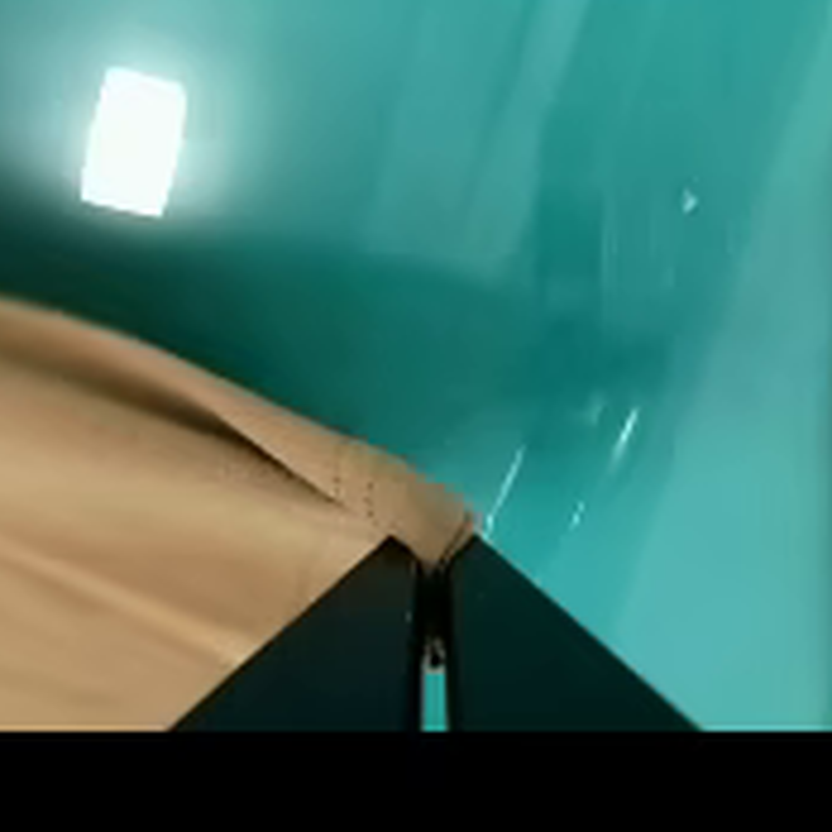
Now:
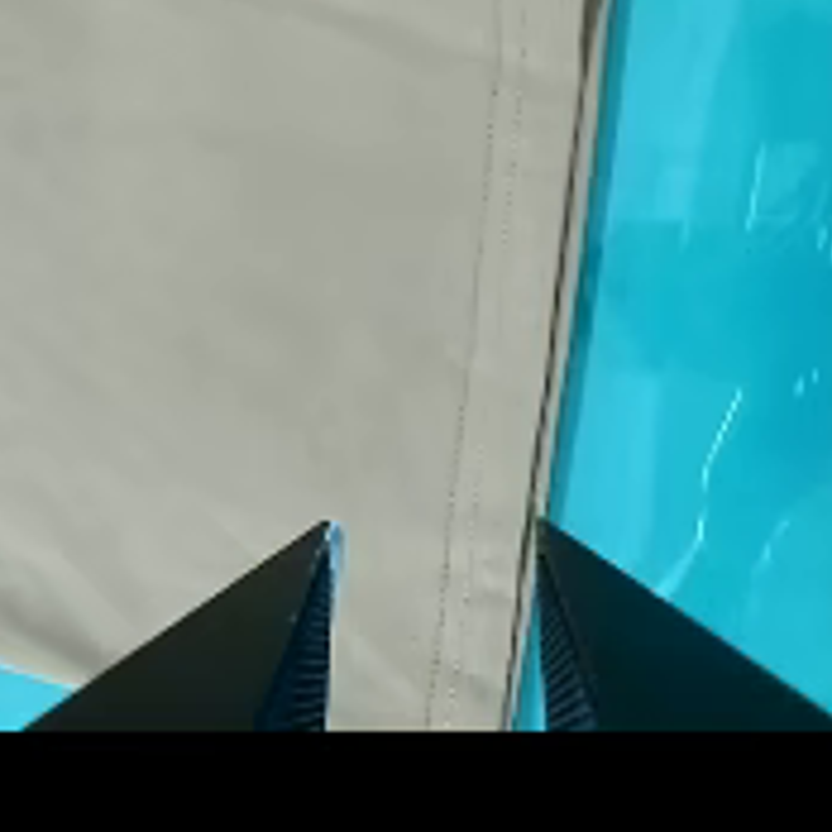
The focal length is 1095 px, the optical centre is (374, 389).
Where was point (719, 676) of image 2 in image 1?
on the gripper
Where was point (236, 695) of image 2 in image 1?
on the gripper
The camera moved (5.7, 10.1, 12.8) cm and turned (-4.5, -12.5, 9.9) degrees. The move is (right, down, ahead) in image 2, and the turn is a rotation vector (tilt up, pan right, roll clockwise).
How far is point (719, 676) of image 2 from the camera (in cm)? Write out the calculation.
Match in image 1: it moves with the camera, so can't triangulate
Estimated depth ≈ 11.8 cm
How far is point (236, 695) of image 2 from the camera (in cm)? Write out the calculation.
Match in image 1: it moves with the camera, so can't triangulate
Estimated depth ≈ 11.2 cm
